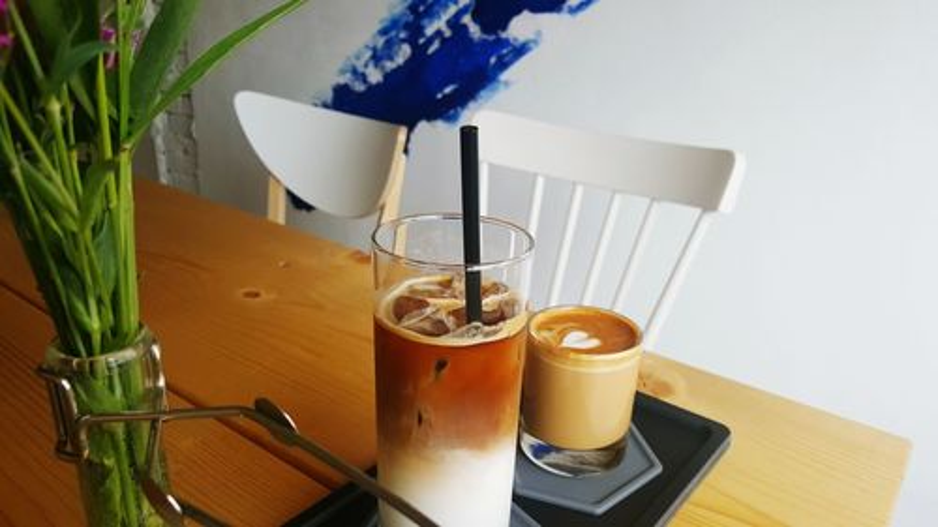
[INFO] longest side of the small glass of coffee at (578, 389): 9.0 cm
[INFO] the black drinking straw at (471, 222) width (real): 0.7 cm
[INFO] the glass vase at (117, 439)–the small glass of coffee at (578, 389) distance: 23.4 cm
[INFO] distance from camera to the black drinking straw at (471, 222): 52.6 cm
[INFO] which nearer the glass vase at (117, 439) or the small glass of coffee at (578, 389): the glass vase
